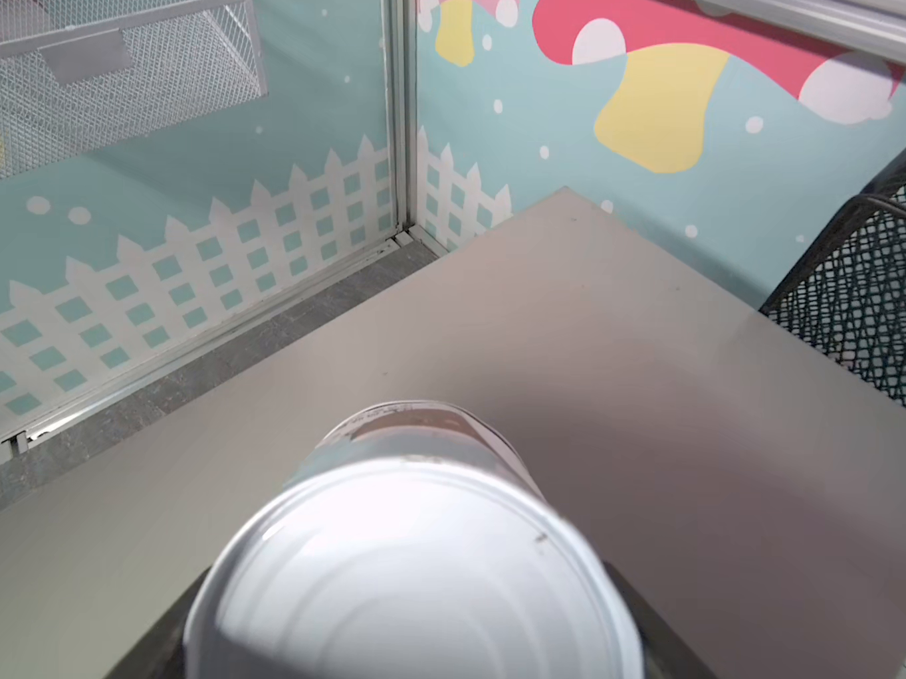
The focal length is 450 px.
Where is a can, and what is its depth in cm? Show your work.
Location: (409, 615)
Edge pixels: (205, 579), (609, 579)
Size in the image = 609 - 205 = 404 px
Physical size ≈ 6.5 cm
Depth = focal length · physical size / size in the image = 450 · 6.5 / 404 = 7.2 cm
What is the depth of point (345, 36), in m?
0.573
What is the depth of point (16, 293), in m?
0.521
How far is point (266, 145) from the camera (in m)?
0.598
